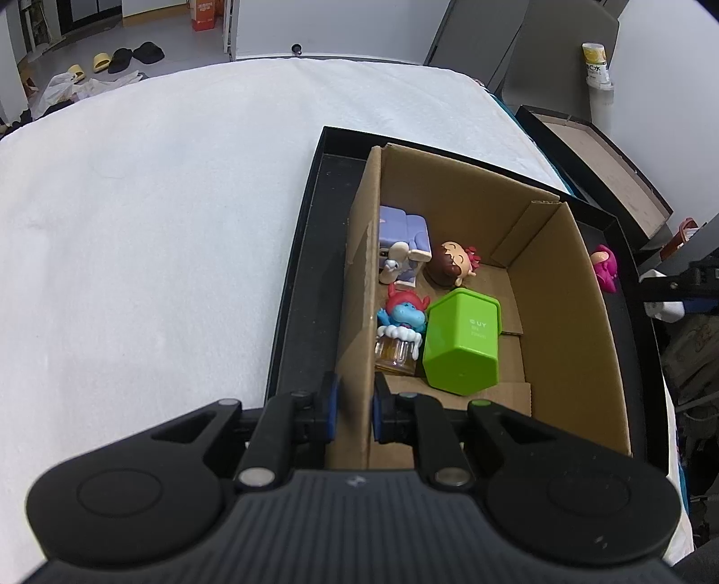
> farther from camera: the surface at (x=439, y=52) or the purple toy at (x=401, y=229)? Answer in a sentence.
In terms of distance to the camera, between the surface at (x=439, y=52) and the purple toy at (x=401, y=229) the larger belongs to the surface at (x=439, y=52).
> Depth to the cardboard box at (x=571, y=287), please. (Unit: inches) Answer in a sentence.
The range from the camera to the cardboard box at (x=571, y=287) is 8.0 inches.
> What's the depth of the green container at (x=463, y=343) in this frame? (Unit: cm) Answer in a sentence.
The camera is separated from the green container at (x=463, y=343) by 18.8 centimetres.
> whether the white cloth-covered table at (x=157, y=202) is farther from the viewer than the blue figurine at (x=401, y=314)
Yep
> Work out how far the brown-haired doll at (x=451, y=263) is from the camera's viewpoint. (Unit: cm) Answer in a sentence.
The estimated depth of the brown-haired doll at (x=451, y=263) from the camera is 24.8 centimetres.
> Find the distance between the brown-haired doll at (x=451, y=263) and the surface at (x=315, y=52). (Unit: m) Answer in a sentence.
Measured point to point, the brown-haired doll at (x=451, y=263) and the surface at (x=315, y=52) are 1.483 metres apart.
